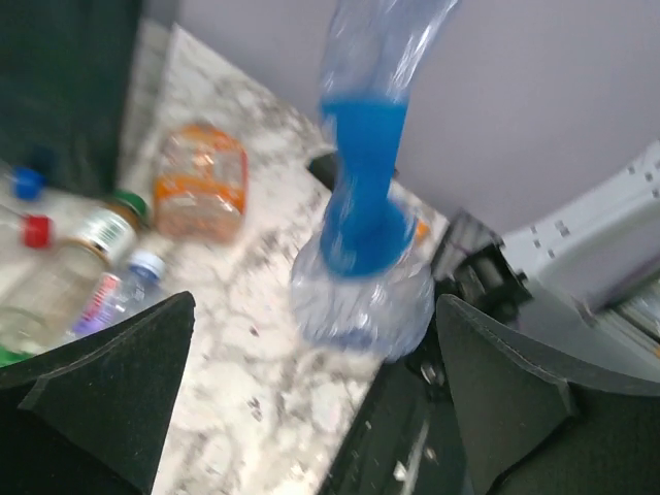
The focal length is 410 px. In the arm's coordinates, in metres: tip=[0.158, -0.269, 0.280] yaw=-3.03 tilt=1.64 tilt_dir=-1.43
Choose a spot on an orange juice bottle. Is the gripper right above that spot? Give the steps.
Orange juice bottle: pixel (200, 185)
Where the gripper would land: (190, 488)
Error right in the image ≈ -0.068 m (measured parallel to the ground, though from here the point appears right of the landing spot)
Error up in the image ≈ 0.280 m
Image right, in the arm's axes = (cos(yaw), sin(yaw)) = (cos(-3.03), sin(-3.03)) = (-0.994, -0.111)
Image up, in the arm's axes = (-sin(yaw), cos(yaw)) = (0.111, -0.994)
Move = error right · image right + error up · image up = -0.068 · (-0.994, -0.111) + 0.280 · (0.111, -0.994) = (0.099, -0.271) m
New position = tip + move = (0.158, -0.269) + (0.099, -0.271) = (0.257, -0.540) m
Length of the move = √(0.099² + (-0.271)²) = 0.289 m
Lined up (within 0.02 m)? 0.289 ≥ 0.02, so no
